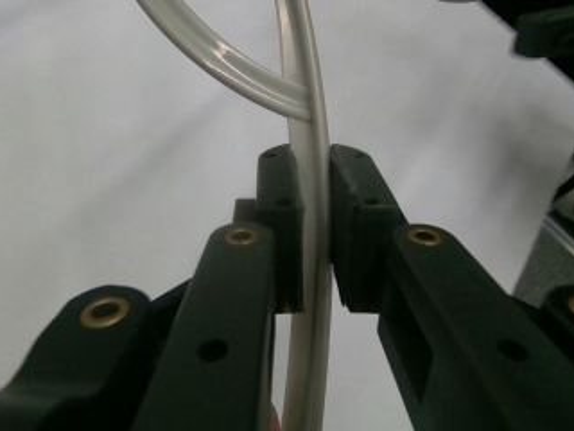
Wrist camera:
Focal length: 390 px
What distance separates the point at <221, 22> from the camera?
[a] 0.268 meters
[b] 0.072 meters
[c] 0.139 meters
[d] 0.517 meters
a
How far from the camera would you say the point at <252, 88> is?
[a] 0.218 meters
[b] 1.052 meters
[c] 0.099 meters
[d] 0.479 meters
c
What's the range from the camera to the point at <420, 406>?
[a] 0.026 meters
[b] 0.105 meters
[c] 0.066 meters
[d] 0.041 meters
c
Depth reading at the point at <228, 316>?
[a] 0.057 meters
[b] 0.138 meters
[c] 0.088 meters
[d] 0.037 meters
a
